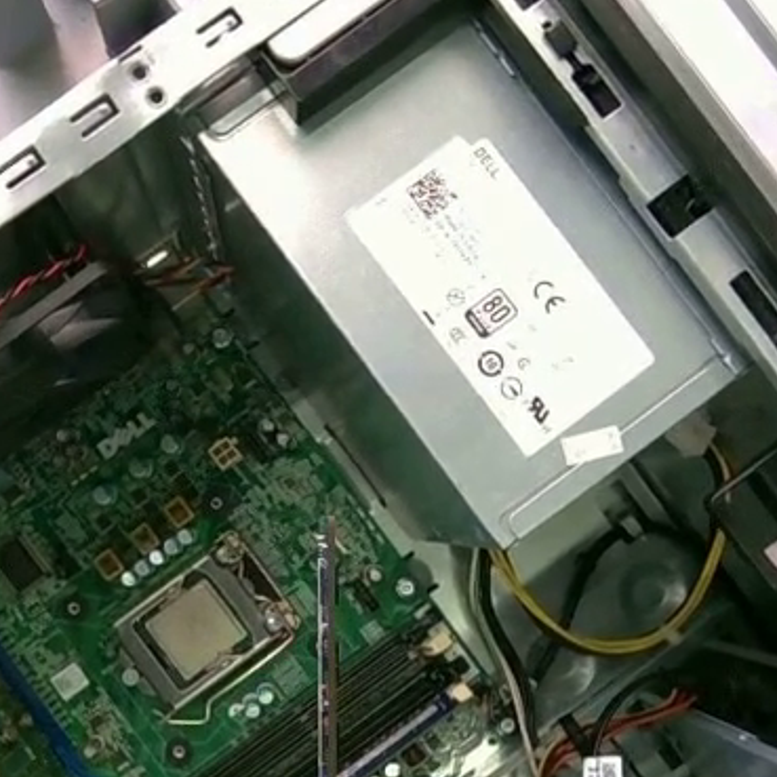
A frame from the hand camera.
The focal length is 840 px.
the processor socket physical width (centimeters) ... 7
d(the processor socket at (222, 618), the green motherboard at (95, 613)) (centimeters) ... 5
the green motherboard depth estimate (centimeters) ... 35
